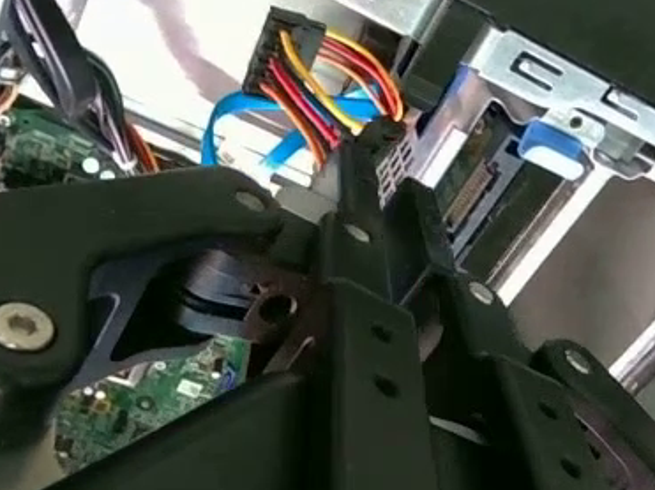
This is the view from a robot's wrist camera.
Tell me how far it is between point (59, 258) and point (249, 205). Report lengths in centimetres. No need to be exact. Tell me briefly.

Close to 4 centimetres.

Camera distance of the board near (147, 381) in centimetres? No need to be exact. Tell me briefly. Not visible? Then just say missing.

Roughly 41 centimetres from the viewpoint.

